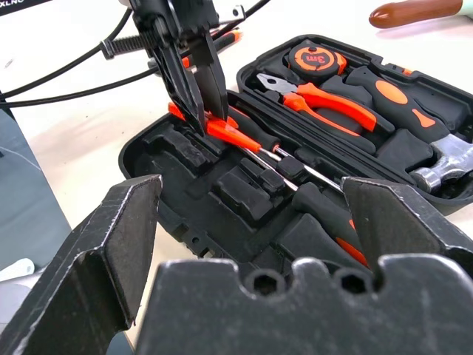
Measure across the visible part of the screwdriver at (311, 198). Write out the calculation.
Real span ≈ 2.2 cm
Opposite edges: (301, 211), (319, 190)
Span in the image = sqrt((319 - 301)^2 + (211 - 190)^2) = 28 px
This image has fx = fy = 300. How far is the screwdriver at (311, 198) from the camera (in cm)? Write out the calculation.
Depth = focal length * real span / span in the image = 300 * 2.2 / 28 = 23.6 cm
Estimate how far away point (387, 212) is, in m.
0.08
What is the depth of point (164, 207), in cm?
22.8
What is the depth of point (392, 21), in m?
0.38
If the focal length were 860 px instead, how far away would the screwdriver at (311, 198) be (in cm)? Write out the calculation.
Depth = focal length * real span / span in the image = 860 * 2.2 / 28 = 67.6 cm
